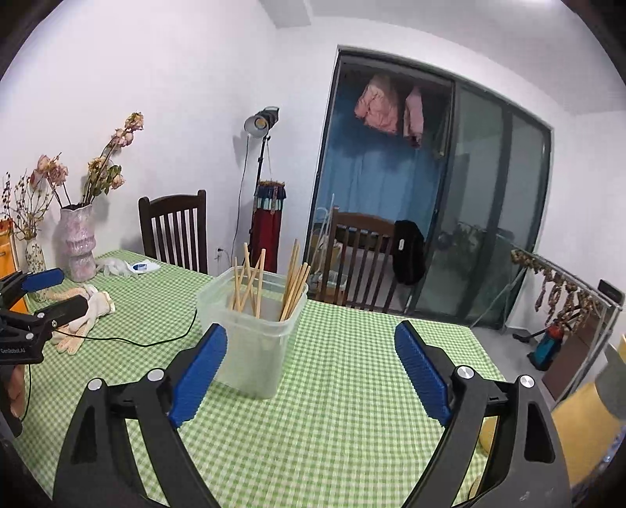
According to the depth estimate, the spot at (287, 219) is 1.97 m from the camera.
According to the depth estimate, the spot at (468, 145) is 1.65 m from the camera.
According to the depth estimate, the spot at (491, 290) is 1.96 m from the camera.
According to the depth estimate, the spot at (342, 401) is 0.37 m from the camera.
